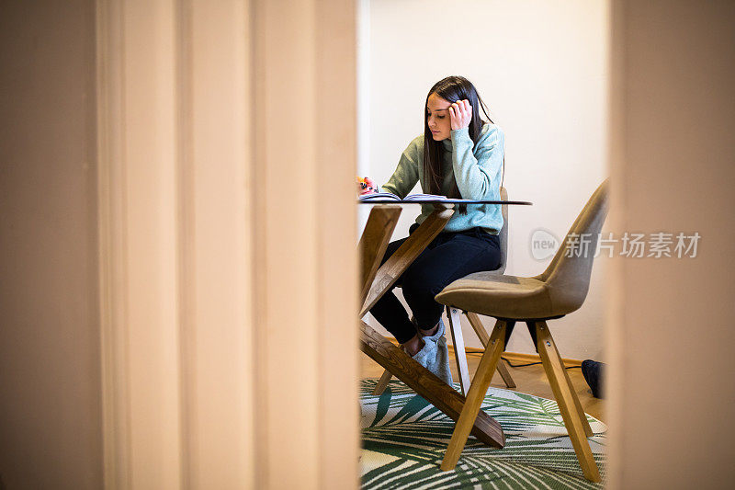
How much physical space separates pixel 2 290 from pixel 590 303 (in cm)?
232

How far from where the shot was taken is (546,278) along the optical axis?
1320 millimetres

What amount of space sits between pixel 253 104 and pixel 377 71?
2768 mm

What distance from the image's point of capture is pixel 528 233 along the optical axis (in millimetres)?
2639

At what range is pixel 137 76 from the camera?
56 cm

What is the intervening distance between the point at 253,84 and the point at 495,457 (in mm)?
1155

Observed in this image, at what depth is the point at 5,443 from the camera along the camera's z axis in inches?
26.2

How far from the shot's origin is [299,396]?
53 centimetres

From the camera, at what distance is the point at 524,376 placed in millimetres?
2340

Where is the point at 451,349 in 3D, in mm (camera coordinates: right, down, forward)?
(422, 526, 2803)

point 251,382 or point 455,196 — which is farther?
point 455,196

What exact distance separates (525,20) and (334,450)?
252cm

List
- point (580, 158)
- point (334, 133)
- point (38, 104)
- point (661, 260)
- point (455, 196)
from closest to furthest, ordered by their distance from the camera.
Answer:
point (661, 260) < point (334, 133) < point (38, 104) < point (455, 196) < point (580, 158)

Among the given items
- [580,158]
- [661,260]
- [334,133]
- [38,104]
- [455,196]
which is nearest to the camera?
[661,260]

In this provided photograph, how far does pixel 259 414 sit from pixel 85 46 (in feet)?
1.39

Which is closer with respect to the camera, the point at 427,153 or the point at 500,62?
the point at 427,153

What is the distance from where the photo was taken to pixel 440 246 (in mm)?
1776

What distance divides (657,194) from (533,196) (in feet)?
7.50

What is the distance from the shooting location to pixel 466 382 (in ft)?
5.68

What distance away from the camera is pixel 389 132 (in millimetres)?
3113

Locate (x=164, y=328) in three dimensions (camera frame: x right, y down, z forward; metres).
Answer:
(-0.20, 0.08, 0.56)

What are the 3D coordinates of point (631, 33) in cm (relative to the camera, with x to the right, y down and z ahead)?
(20, -16, 42)

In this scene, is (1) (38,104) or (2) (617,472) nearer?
(2) (617,472)
